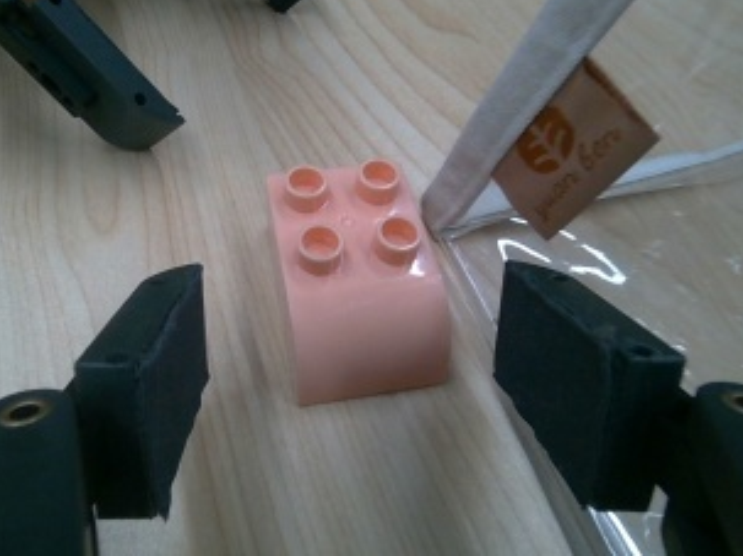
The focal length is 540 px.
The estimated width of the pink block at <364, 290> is 3.0 cm.
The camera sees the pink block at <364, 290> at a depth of 10.3 cm.
